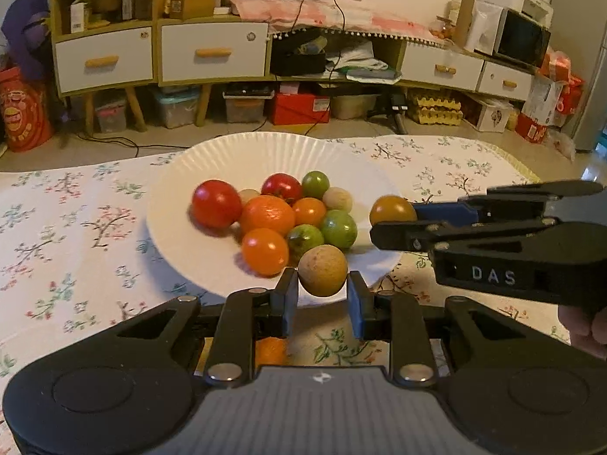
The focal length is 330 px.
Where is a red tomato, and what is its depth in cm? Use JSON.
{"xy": [216, 202], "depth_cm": 22.6}
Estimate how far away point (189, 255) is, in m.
0.198
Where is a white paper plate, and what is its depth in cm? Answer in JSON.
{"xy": [226, 162], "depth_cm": 29.5}
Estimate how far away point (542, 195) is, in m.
0.160
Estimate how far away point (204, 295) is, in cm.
21.2
